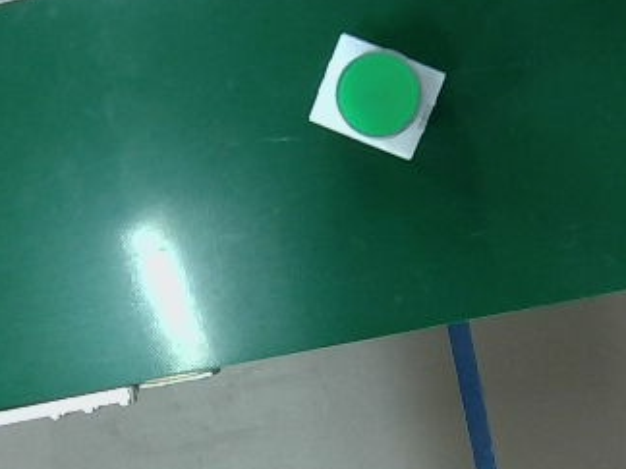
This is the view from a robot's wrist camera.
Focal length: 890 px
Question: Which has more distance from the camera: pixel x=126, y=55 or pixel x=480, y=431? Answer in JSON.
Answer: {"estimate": "pixel x=480, y=431"}

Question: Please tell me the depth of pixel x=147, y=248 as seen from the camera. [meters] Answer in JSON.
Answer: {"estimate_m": 0.339}

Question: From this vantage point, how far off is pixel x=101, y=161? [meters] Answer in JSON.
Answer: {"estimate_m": 0.335}

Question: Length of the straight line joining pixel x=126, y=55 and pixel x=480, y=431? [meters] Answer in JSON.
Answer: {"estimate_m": 0.231}

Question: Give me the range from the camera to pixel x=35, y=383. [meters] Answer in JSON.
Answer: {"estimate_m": 0.347}

